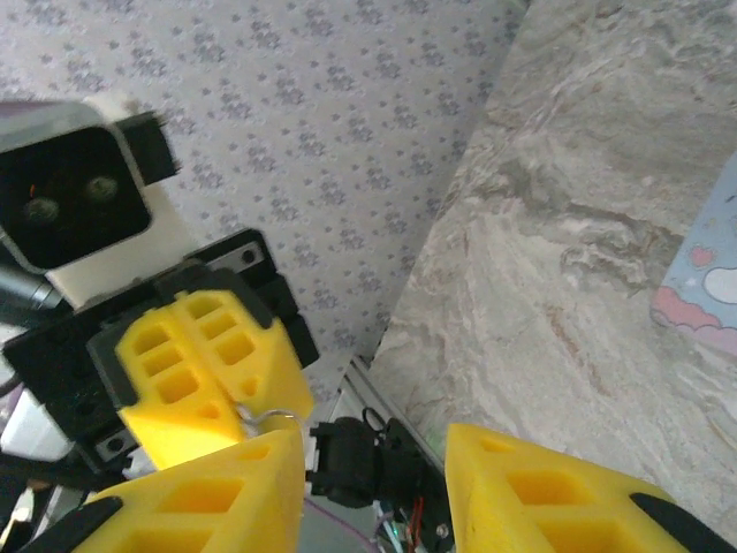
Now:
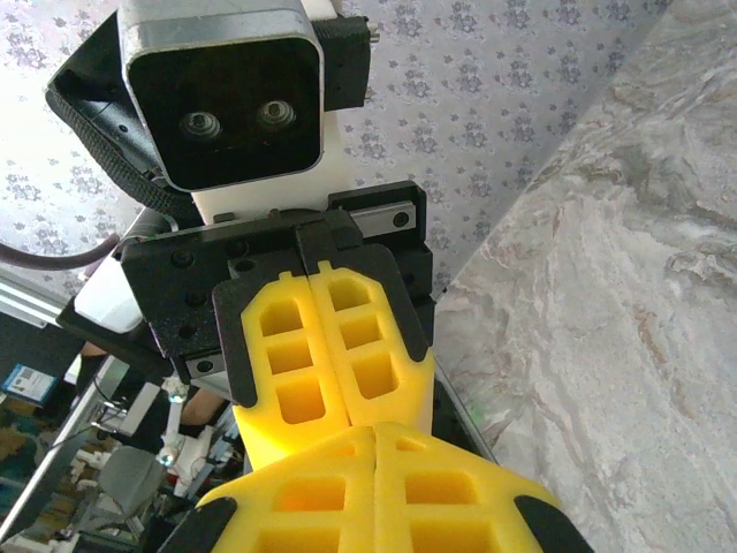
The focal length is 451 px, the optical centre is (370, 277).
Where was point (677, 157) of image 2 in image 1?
[548, 164]
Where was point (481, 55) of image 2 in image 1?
[365, 108]
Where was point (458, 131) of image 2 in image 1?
[362, 179]
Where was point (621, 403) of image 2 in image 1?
[552, 398]
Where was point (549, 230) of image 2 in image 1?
[462, 251]
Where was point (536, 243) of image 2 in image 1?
[453, 266]
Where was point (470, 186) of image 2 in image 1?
[386, 225]
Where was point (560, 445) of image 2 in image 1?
hidden
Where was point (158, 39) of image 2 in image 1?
moved
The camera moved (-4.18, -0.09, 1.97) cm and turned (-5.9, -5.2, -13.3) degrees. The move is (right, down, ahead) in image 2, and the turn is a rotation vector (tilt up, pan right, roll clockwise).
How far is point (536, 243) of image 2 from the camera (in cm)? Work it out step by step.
Same point in image 1: (453, 266)
Lens distortion: small
Corrected for the turn = (453, 266) rotated by (5.9, 5.2, 13.3) degrees = (502, 244)
Shift in x = 502 - 536 = -34 px
Pixels from centre = 502 - 370 = 132 px
Depth = (focal length * move right - pixels from centre * move ahead) / shift = (451 * (-4.18) - 132 * 1.97) / (-34) = (-1885.18 - 260.04) / (-34) = -2145.22 / (-34) = 63.1 cm
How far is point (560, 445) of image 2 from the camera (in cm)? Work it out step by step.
Same point in image 1: hidden, so can't triangulate
Depth by eye ≈ 43.8 cm
